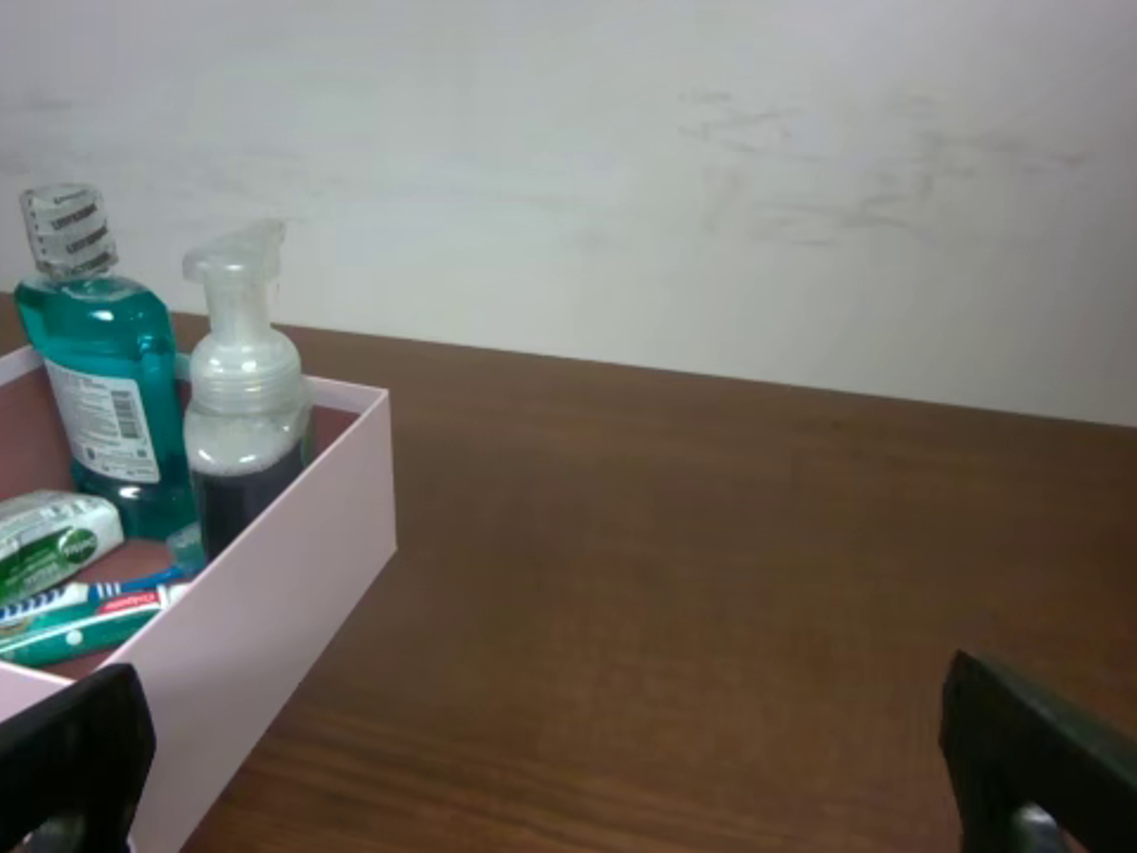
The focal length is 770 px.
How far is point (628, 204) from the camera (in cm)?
57.1
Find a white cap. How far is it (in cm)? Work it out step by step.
Pixel: (245, 363)
Opposite edges: (228, 235), (251, 411)
Apparent size = sqrt((251 - 228)^2 + (411 - 235)^2) = 177 px
Physical size ≈ 6.9 cm
Depth = focal length * physical size / apparent size = 770 * 6.9 / 177 = 30.0 cm
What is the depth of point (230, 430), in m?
0.296
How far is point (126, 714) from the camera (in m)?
0.090
